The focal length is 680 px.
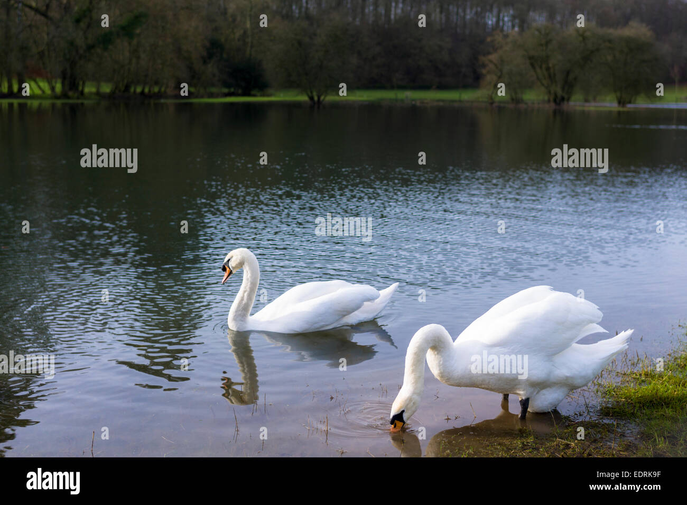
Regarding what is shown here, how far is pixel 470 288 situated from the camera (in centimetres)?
1291

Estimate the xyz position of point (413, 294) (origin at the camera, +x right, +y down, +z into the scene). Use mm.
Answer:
(1288, 778, 12594)

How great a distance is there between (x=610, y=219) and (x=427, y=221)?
542 cm

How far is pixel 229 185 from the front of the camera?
81.8ft

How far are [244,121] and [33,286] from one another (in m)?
43.7

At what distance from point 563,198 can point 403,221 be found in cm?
731

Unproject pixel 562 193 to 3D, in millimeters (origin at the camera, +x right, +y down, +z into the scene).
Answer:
(7800, -2089, 24375)

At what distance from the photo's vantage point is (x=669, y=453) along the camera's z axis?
21.9 ft

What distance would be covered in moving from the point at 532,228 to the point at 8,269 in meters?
12.8

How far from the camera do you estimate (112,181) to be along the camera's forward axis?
2519cm

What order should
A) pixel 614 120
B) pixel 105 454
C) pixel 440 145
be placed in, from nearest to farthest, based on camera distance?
pixel 105 454 → pixel 440 145 → pixel 614 120

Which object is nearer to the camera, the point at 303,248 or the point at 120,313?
the point at 120,313

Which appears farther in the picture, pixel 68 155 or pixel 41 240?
pixel 68 155

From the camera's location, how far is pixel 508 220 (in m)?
19.4

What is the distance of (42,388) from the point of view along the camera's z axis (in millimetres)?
8438

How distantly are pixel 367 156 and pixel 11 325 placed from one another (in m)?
24.8

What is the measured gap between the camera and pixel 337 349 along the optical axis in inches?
406

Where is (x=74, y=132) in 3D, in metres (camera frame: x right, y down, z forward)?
(-15.93, -7.10, 40.50)

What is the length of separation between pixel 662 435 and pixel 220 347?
19.6 feet

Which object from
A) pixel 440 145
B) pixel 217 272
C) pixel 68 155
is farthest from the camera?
pixel 440 145

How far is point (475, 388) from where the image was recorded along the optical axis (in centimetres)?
870

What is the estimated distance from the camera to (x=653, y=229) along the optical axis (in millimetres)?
18406

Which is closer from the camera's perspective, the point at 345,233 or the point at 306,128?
the point at 345,233
